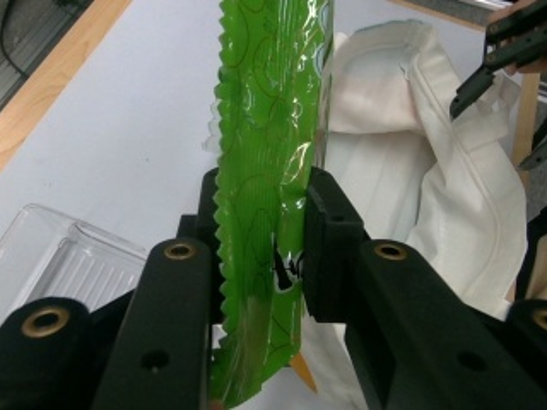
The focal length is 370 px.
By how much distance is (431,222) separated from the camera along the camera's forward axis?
353 mm

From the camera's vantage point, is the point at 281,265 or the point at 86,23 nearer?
the point at 281,265

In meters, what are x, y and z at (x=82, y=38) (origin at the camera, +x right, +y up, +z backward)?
(-0.242, 0.211, -0.447)

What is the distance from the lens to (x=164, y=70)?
428 millimetres

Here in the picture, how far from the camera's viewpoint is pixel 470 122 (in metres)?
0.353

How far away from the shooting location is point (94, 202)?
0.355 m

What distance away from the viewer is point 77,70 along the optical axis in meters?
0.413

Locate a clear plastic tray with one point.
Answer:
(43,263)

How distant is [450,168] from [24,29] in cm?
145.1

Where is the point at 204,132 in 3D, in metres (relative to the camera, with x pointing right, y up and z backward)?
(-0.077, 0.080, -0.403)

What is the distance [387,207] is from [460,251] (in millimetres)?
79

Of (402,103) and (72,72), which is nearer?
(402,103)

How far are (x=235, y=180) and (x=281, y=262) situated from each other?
0.102ft

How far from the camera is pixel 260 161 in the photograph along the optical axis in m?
0.083

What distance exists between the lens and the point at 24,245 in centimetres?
33.0

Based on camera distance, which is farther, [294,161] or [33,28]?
[33,28]

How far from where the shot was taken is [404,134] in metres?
0.429

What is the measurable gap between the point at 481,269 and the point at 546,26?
0.613 feet
